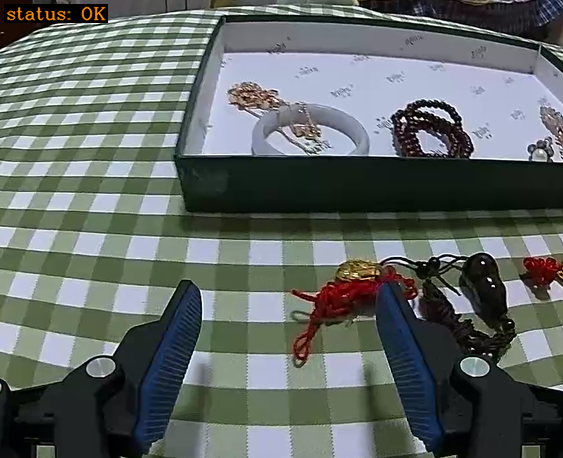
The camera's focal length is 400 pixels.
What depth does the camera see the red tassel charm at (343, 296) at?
155mm
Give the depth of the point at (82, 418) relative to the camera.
62mm
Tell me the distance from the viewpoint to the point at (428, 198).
194mm
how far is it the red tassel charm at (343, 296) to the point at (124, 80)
259mm
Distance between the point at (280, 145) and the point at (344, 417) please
159mm
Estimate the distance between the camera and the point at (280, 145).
236mm
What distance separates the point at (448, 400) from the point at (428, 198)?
139mm
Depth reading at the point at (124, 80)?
300mm
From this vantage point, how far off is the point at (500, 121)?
271mm
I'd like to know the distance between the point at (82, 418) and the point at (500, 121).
317mm
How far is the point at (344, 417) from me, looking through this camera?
131mm
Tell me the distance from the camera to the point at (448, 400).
71mm
